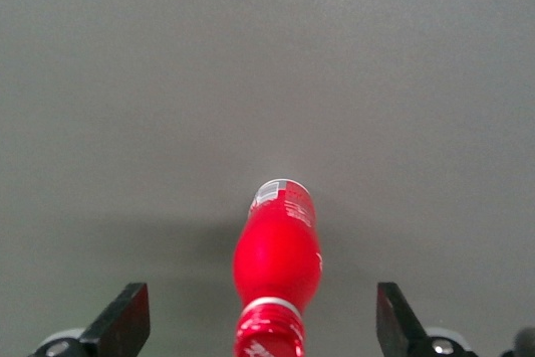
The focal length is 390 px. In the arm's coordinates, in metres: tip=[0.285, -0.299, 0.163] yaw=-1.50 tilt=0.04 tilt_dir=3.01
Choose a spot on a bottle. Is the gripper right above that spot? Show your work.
Bottle: pixel (281, 270)
Where the gripper would land: (266, 233)
Offset right in the picture ≈ 0.008 m
Offset up in the picture ≈ -0.010 m
Picture right, in the arm's axes = (cos(yaw), sin(yaw)) = (cos(-1.50), sin(-1.50)) = (0.071, -0.997)
Picture up, in the arm's axes = (-sin(yaw), cos(yaw)) = (0.997, 0.071)
Move = offset right * picture right + offset up * picture up = 0.008 * (0.071, -0.997) + (-0.010) * (0.997, 0.071) = (-0.009, -0.009) m
Goal = tip + move = (0.285, -0.299) + (-0.009, -0.009) = (0.276, -0.308) m
Distance to move = sqrt((-0.009)^2 + (-0.009)^2) = 0.013 m
Lined up (within 0.02 m)? 0.013 < 0.02, so yes
